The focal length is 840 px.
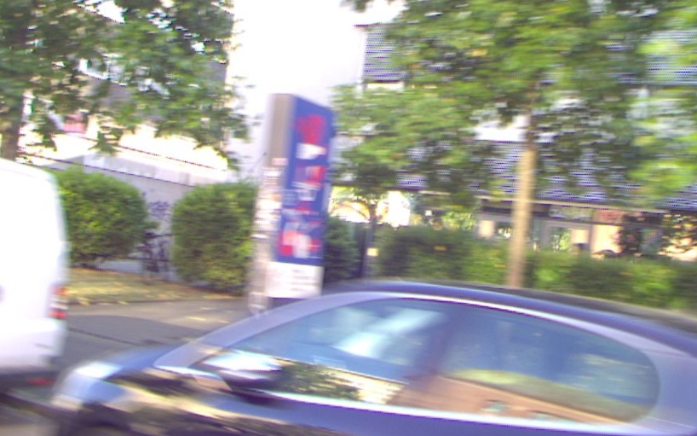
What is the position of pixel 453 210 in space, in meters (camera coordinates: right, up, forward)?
(1.62, 0.11, 12.98)

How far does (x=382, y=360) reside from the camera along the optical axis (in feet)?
15.8

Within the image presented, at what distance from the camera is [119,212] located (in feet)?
60.1

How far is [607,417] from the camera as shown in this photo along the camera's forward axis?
3.94 m

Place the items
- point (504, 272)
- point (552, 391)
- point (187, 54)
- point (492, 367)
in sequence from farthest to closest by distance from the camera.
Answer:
point (187, 54), point (504, 272), point (552, 391), point (492, 367)

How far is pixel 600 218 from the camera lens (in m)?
19.5

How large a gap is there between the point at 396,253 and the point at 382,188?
2235 mm

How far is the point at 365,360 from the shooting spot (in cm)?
472

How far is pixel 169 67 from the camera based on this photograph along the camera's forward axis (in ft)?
43.6

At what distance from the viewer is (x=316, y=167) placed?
34.1 feet

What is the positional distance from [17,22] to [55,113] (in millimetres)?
3051

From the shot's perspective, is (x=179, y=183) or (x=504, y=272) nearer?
(x=504, y=272)

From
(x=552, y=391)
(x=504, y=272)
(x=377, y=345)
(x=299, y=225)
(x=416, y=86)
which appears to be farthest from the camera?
(x=504, y=272)

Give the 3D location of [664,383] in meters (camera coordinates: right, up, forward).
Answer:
(1.04, -0.53, 2.74)

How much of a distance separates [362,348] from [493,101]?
771 cm

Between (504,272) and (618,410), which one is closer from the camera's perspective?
(618,410)

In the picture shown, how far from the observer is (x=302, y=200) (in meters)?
10.2

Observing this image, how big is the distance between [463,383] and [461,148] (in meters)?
9.15

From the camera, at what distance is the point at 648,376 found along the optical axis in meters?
2.82

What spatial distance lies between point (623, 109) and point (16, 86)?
935 cm

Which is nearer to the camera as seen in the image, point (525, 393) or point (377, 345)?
point (525, 393)

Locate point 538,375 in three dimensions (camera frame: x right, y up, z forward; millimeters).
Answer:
(956, -761, 4175)

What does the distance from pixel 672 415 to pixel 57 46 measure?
1271cm
